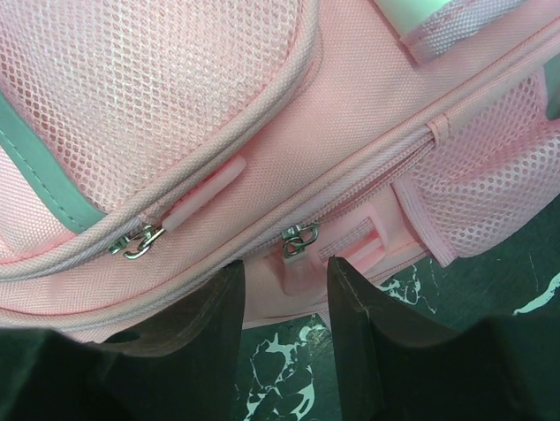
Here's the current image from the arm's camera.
[request] Which is closer to the gripper's fingertips, the bag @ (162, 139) or the metal zip slider @ (294, 241)?
[reply] The metal zip slider.
